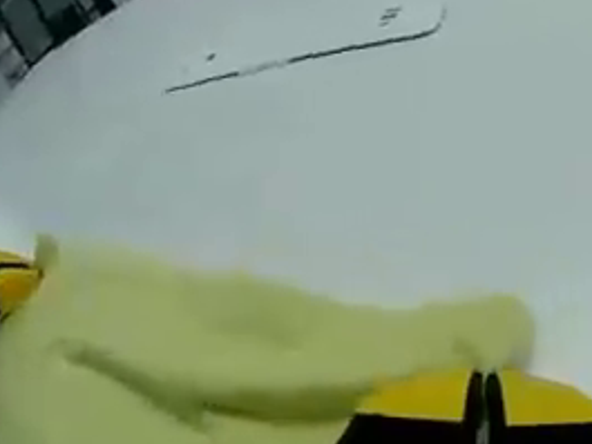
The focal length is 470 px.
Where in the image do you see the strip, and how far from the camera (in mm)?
(304, 50), 363 mm

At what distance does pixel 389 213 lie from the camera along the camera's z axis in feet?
0.672

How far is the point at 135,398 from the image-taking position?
0.658 feet

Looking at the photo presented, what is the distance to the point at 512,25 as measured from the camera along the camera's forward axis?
25.2 cm

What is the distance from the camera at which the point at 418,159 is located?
217mm

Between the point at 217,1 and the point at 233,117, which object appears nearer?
the point at 233,117

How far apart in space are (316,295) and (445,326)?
0.055m

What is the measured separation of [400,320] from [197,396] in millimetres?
87

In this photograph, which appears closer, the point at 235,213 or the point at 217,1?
the point at 235,213

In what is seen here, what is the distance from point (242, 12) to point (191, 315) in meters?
0.435

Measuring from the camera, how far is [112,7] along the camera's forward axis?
2.977 metres

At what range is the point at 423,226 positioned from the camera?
19.1 centimetres

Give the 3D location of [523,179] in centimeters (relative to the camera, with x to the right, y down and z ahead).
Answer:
(9.3, -1.6, 17.6)

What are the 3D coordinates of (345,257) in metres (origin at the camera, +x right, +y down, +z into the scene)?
(0.021, 0.015, 0.202)

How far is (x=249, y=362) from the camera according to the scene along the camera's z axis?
17.3cm

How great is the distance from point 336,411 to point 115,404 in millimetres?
119

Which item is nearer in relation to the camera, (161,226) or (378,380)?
(378,380)

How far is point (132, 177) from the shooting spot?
0.373 m

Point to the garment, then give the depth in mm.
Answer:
[182, 371], 183 mm
